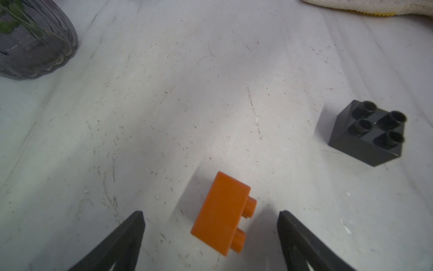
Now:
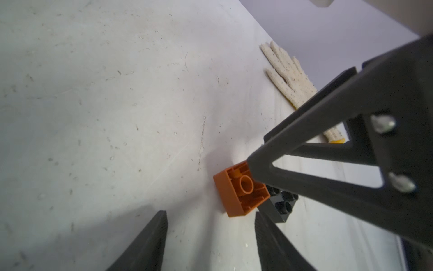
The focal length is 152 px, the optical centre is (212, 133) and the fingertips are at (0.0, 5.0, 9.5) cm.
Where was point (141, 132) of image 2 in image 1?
[199, 128]
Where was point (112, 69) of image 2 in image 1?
[160, 92]
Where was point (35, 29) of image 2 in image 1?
[111, 95]
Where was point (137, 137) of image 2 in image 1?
[197, 133]
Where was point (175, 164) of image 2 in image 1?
[236, 142]
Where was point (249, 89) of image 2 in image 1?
[285, 32]
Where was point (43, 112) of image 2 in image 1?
[136, 144]
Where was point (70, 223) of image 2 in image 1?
[179, 209]
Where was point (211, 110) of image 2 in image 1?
[251, 78]
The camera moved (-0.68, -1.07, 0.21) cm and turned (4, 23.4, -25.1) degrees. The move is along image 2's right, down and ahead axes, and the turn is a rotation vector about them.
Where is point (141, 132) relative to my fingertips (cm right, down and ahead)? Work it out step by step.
In image 1: (199, 128)
Lens distortion: small
With the camera's turn undone = (199, 128) rotated by (-4, -23.4, 25.1) degrees = (134, 118)
Disparity in y = 118 - 132 = -14 px
Pixels from centre = 118 - 133 = -15 px
Depth = (focal length * move down - pixels from centre * move ahead) / disparity = (152 * (-1.07) - (-15) * 0.21) / (-14) = (-162.64 - (-3.15)) / (-14) = -159.49 / (-14) = 11.4 cm
Right of the camera = (x - centre x) * depth / focal length = (141 - 212) * 11.4 / 152 = -5.3 cm
Down from the camera = (y - centre y) * depth / focal length = (132 - 133) * 11.4 / 152 = -0.1 cm
Offset = (right, down, depth) - fingertips = (-5.3, -0.1, 11.4) - (0.0, 5.0, 9.5) = (-5.3, -5.1, 1.9) cm
If I closed now, would that point be between the fingertips? no
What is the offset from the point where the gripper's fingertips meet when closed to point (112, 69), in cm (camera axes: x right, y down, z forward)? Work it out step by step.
In image 1: (160, 92)
Lens distortion: small
With the camera's turn undone = (160, 92) rotated by (-4, -23.4, 25.1) degrees = (107, 58)
Disparity in y = 58 - 69 = -11 px
Pixels from centre = 58 - 133 = -75 px
Depth = (focal length * move down - pixels from centre * move ahead) / disparity = (152 * (-1.07) - (-75) * 0.21) / (-11) = (-162.64 - (-15.75)) / (-11) = -146.89 / (-11) = 13.4 cm
Right of the camera: about -8.8 cm
Down from the camera: about -5.3 cm
Offset = (right, down, depth) - fingertips = (-8.8, -5.3, 13.4) - (0.0, 5.0, 9.5) = (-8.8, -10.3, 3.9) cm
If I closed now, would that point be between the fingertips? no
